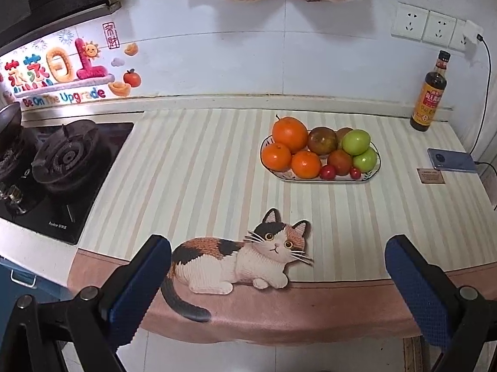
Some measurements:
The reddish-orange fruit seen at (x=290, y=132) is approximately 8.3 centimeters in width.
